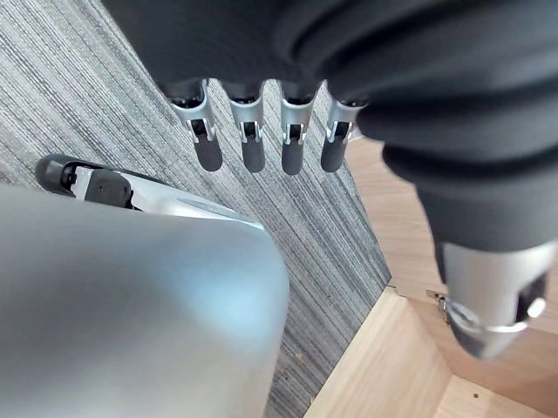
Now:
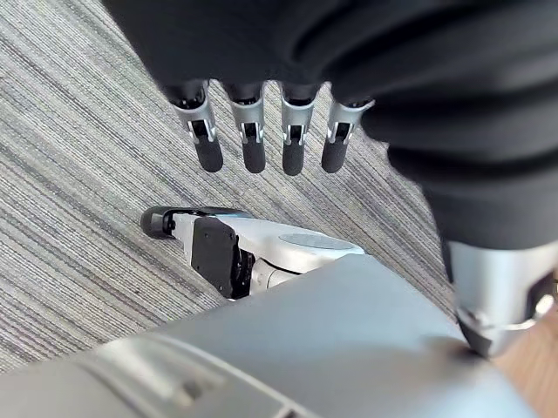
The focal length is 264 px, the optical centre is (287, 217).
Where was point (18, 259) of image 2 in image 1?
out of view
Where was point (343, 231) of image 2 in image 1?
[272, 224]
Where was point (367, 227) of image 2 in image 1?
[296, 225]
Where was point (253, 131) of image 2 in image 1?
on the gripper
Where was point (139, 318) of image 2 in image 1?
hidden
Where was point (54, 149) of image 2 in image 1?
out of view
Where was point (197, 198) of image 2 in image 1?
[113, 157]
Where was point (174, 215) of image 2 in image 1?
[78, 168]
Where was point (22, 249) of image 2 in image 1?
out of view
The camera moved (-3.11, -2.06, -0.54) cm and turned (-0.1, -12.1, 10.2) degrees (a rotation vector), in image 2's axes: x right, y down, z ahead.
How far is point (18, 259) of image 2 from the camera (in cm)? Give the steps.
Match in image 1: out of view, so can't triangulate
Depth ≈ 39.0 cm
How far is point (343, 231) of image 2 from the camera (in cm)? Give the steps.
Match in image 1: (272, 224)
Lens distortion: small
Without the rotation = (272, 224) rotated by (0.1, 12.1, -10.2) degrees = (329, 221)
Parallax in x = 329 - 343 = -14 px
Pixels from centre = 329 - 287 = 42 px
Depth = (focal length · move right - pixels from centre · move ahead) / parallax = (264 · (-3.11) - 42 · (-0.54)) / (-14) = (-821.04 - (-22.68)) / (-14) = -798.36 / (-14) = 57.0 cm
